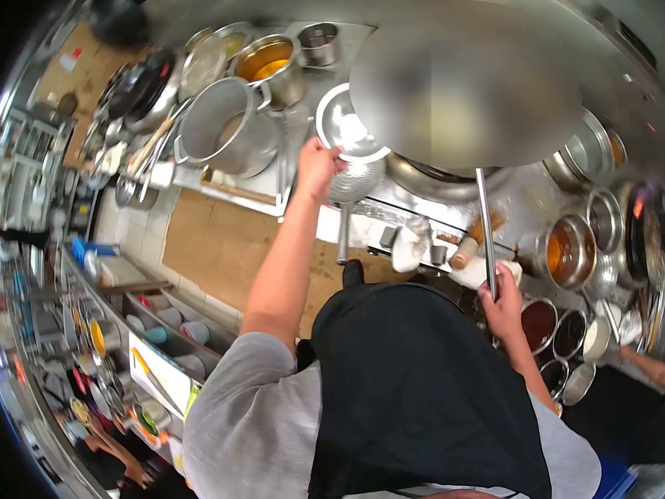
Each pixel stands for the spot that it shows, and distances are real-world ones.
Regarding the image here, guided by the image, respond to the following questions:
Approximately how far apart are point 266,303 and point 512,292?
1.464 feet

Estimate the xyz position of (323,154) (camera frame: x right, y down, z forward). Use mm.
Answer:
(-19, -177, 457)

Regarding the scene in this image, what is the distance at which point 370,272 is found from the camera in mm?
1513

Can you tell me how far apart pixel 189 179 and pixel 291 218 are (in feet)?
2.30

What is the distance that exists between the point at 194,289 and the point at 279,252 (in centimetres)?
160.4

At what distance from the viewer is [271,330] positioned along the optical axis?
0.40m

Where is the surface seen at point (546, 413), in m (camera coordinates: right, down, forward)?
(0.238, 0.195, 0.169)

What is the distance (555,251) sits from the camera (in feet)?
2.19

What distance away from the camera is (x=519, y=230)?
2.389ft

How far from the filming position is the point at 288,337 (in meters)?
0.43

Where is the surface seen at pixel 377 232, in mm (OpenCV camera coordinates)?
(129, -50, 737)

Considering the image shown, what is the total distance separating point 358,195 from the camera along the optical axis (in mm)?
801

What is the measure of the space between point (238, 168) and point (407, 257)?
62.5 cm

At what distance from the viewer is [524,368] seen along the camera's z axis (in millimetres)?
340

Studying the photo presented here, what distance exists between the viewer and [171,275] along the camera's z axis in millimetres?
1770

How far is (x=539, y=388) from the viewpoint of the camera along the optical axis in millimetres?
316

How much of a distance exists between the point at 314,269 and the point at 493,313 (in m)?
1.27

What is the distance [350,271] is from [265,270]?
1.04 metres
